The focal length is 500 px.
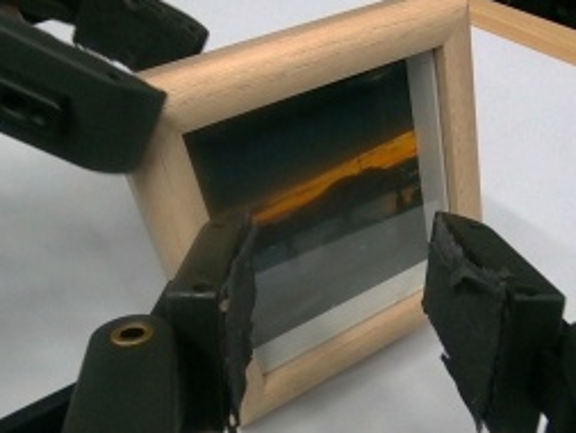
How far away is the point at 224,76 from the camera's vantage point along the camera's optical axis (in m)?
0.13

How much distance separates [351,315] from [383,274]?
0.02m

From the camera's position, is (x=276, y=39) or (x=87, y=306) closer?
(x=276, y=39)

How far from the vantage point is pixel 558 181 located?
26.9 cm

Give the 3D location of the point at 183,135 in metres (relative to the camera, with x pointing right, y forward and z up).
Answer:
(-0.028, 0.132, 0.021)

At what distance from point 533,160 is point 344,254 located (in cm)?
16.9

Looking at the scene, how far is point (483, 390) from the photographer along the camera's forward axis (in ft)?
0.24

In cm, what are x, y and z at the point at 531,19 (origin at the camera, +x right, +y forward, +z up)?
(22.2, 45.2, 18.0)

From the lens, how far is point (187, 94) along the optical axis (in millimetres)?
129

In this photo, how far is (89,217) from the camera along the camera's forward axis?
0.858 ft

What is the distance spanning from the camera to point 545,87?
33.4 centimetres

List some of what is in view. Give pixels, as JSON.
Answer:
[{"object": "glass", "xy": [347, 215]}]

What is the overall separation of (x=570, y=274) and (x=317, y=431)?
137 mm

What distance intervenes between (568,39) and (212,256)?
0.45m

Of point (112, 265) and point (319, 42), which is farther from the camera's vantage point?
point (112, 265)

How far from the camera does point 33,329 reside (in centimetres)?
21.5

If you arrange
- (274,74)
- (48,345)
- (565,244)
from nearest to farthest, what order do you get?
(274,74), (48,345), (565,244)

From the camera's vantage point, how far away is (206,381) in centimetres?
7.5
